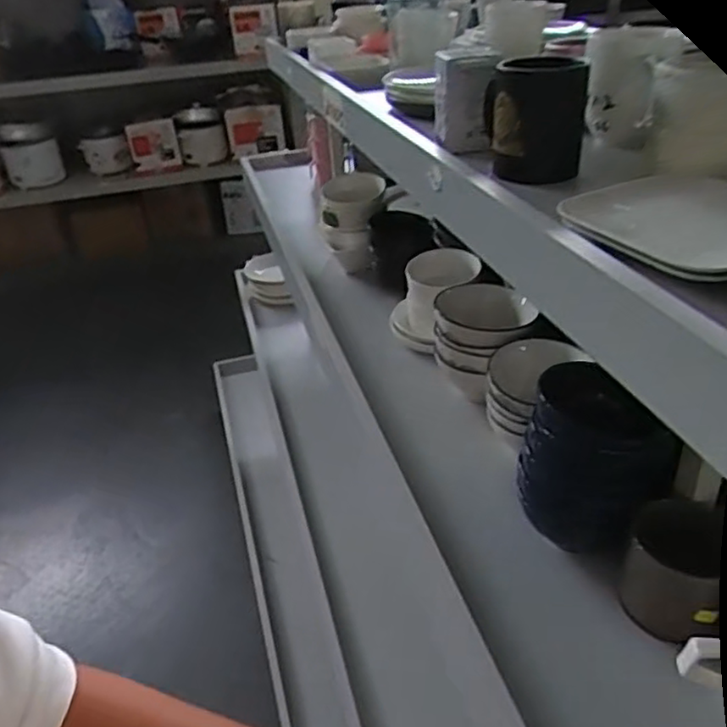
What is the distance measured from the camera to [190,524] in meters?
2.219

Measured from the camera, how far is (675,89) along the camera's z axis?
531 mm

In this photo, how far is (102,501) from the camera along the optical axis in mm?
2364

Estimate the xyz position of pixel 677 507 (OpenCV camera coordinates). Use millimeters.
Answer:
(267, 122, 561)

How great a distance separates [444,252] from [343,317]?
50.2 centimetres

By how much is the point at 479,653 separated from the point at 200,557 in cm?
117.9

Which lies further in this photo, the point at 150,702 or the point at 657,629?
the point at 657,629

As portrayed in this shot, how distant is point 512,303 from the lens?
0.834 m

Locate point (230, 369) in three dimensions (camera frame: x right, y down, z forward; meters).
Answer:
(-0.486, 0.023, 2.413)

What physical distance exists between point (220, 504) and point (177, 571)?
253 millimetres

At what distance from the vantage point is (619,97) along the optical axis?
0.653 metres

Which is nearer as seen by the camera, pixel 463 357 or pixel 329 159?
pixel 463 357

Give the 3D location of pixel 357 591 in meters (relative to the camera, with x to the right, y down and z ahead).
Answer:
(-0.012, 0.478, 1.384)

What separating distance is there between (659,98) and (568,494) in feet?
1.128

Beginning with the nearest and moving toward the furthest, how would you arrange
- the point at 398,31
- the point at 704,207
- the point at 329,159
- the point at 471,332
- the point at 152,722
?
the point at 152,722 < the point at 704,207 < the point at 471,332 < the point at 398,31 < the point at 329,159

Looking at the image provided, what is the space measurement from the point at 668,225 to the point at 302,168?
1.357 meters

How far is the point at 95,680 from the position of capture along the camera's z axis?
33.7cm

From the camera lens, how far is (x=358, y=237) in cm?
112.9

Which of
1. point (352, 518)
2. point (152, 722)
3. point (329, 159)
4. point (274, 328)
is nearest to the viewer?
point (152, 722)

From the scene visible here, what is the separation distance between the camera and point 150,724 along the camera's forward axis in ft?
1.073

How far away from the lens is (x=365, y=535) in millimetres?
1395

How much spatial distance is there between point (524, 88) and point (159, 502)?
2064 mm

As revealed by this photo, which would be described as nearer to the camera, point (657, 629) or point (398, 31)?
point (657, 629)
